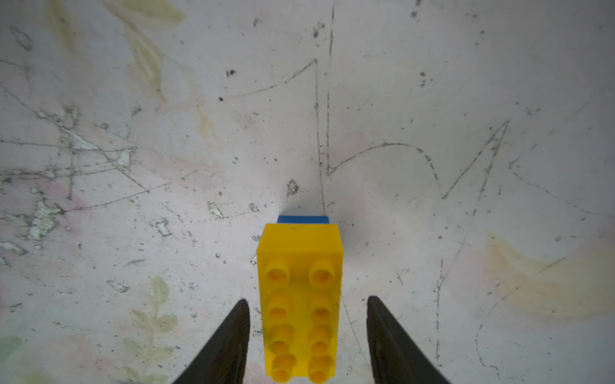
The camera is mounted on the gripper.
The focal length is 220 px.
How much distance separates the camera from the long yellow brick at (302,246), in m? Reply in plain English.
The long yellow brick at (302,246) sits about 0.083 meters away.
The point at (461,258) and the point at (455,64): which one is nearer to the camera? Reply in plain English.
The point at (455,64), it seems.
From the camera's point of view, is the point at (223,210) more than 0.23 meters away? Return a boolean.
False
